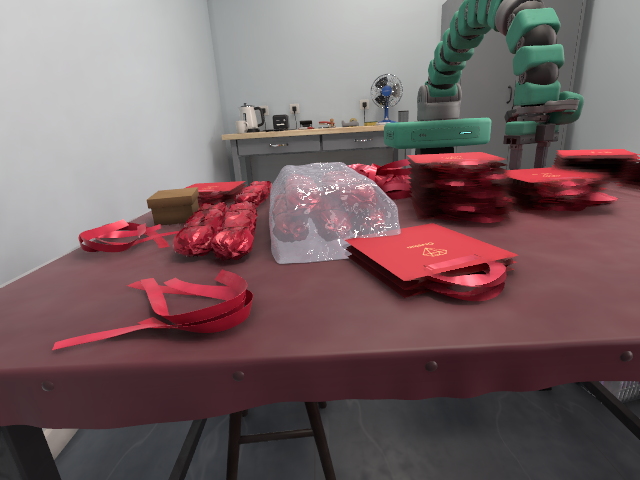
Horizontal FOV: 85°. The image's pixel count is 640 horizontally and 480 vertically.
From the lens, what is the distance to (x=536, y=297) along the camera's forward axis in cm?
34.4

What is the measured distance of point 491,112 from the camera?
2.778 metres

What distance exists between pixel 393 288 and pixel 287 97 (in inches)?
122.09

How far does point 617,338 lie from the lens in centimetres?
27.6

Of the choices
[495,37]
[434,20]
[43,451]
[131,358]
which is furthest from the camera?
[434,20]

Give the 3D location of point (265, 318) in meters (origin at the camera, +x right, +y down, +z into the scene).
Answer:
(-0.052, 0.075, 0.335)

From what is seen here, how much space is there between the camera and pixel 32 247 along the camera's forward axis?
40.92 inches

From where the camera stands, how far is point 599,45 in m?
2.540

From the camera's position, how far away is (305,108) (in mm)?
3184

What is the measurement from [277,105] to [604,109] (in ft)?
8.277

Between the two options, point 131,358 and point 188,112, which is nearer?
point 131,358

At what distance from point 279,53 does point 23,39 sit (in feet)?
7.549

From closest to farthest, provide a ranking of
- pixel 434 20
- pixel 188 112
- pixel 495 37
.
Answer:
pixel 188 112
pixel 495 37
pixel 434 20

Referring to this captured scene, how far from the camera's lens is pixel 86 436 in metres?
1.136

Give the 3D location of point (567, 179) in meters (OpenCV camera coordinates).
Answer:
(0.439, -0.107, 0.626)

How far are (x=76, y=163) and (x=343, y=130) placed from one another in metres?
1.831

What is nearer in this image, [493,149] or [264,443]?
[264,443]

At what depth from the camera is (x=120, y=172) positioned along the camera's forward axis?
4.984 ft

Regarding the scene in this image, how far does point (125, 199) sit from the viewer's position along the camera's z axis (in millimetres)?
1546

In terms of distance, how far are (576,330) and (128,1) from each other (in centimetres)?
214.0

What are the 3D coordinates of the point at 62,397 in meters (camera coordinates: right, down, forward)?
(-0.208, 0.127, 0.285)

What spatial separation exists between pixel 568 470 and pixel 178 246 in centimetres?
114.2
